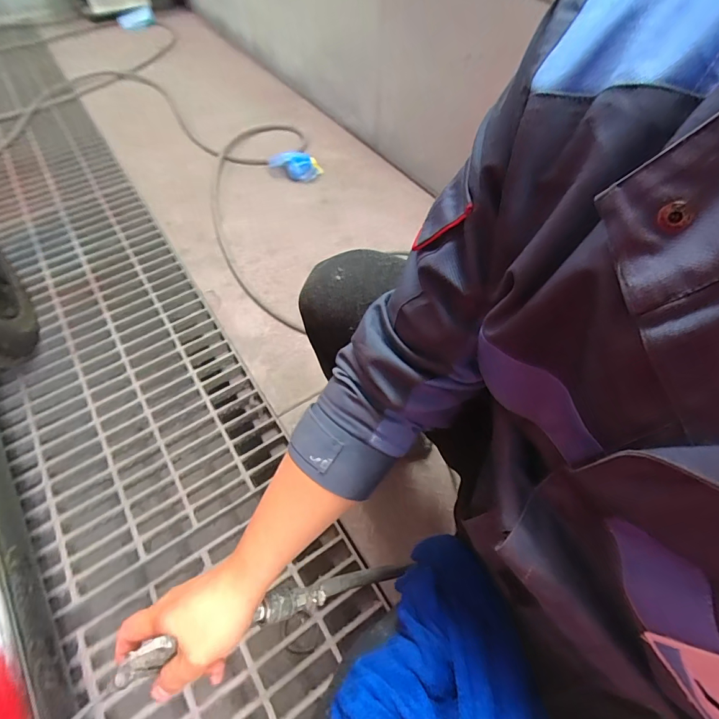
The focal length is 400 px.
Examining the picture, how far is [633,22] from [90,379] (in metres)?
1.047

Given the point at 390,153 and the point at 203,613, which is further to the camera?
the point at 390,153

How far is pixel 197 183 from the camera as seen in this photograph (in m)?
1.180

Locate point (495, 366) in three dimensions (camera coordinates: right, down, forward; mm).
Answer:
(86, 4, 252)

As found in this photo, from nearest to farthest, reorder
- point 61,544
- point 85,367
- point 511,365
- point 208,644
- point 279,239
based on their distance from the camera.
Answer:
point 511,365
point 208,644
point 61,544
point 85,367
point 279,239

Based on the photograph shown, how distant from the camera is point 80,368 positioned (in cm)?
92.2

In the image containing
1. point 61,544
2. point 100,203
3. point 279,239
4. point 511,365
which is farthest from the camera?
point 100,203

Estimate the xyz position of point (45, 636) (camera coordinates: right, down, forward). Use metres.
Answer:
(-0.348, 0.307, 0.441)

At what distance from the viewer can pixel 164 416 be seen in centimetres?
87.8

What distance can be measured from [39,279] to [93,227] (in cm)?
23.7

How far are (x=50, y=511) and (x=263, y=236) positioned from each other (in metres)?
0.800

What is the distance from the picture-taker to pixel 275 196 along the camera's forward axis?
1.257m

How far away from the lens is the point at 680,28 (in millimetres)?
152

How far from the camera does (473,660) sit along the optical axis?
33.5cm

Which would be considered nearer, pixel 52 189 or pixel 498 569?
pixel 498 569

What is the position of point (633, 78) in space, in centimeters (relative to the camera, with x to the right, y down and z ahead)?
(11.0, -11.3, 16.0)

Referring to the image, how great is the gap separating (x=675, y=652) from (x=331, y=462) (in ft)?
0.769

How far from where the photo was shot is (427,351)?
0.957 feet

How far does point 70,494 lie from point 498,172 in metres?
0.911

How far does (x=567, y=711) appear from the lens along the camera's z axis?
13.28 inches

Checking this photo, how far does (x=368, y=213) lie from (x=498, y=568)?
1.063 m

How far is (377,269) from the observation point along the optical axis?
40.0 centimetres

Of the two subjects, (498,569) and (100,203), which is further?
(100,203)
